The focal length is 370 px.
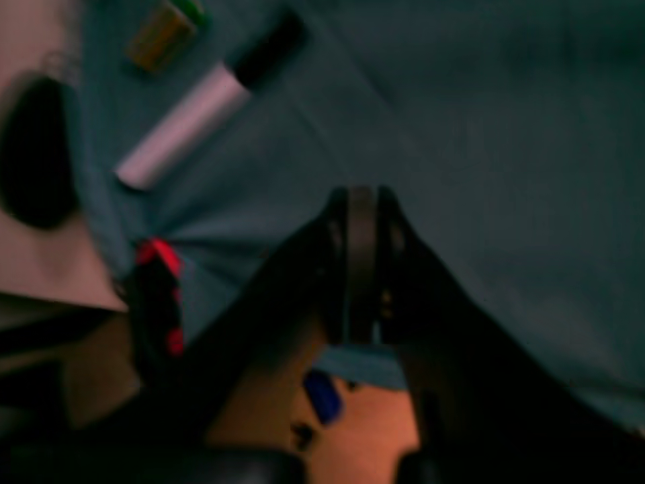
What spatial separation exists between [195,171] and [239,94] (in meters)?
0.052

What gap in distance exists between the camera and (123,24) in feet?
0.742

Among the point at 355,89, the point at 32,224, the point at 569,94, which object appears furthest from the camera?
the point at 32,224

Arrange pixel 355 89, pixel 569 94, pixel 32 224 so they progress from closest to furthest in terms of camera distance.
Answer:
pixel 569 94 < pixel 355 89 < pixel 32 224

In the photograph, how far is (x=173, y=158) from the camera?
0.730 feet

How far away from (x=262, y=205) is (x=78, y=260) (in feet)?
0.556

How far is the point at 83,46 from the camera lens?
245mm

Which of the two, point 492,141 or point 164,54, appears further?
point 164,54

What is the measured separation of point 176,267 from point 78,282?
110 millimetres

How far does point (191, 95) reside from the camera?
210mm

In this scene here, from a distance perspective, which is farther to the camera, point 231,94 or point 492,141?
point 231,94

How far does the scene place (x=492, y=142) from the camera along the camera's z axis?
0.466 ft

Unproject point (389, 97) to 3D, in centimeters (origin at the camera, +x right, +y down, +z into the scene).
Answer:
(3.0, -6.4, 15.9)

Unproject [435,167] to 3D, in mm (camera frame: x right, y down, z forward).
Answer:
(49, -32, 155)

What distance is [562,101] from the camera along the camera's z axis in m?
0.128

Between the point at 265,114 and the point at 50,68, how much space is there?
18.0cm

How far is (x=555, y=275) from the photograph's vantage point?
138 millimetres

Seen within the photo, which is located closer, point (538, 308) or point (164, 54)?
point (538, 308)

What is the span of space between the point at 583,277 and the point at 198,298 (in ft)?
0.659

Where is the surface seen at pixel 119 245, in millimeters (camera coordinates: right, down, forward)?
(-125, 2, 242)

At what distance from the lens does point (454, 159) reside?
0.493ft

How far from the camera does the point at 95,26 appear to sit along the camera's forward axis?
236 mm

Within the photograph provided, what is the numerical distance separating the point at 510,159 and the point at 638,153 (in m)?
0.043
